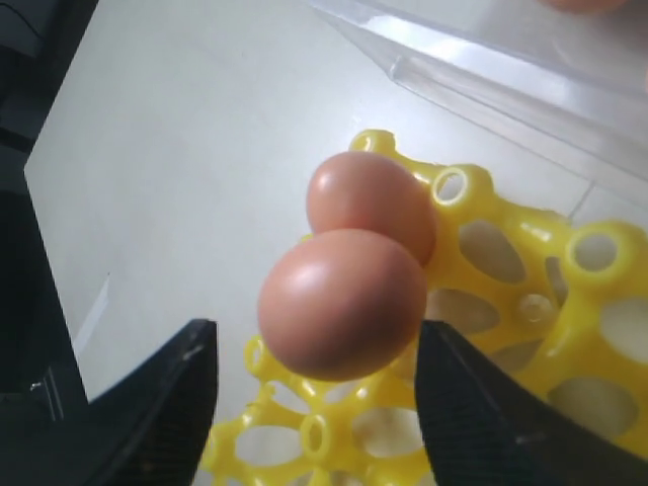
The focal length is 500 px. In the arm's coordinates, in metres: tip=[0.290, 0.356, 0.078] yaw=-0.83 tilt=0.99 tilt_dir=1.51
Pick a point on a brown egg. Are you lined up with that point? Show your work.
Brown egg: at (342, 299)
Spot straight below the gripper: (337, 354)
Error right in the picture ~ 0.003 m
Error up in the picture ~ 0.014 m
Picture right, in the arm's axes = (cos(yaw), sin(yaw)) = (cos(-0.83), sin(-0.83)) = (0.675, -0.738)
Picture up, in the arm's axes = (-sin(yaw), cos(yaw)) = (0.738, 0.675)
Move = error right * picture right + error up * picture up = 0.003 * (0.675, -0.738) + 0.014 * (0.738, 0.675) = (0.012, 0.007) m
Target = tip + move = (0.290, 0.356) + (0.012, 0.007) = (0.302, 0.363) m
Distance to move = sqrt(0.012**2 + 0.007**2) = 0.014 m
Lined up (within 0.02 m)? 0.014 < 0.02, so yes
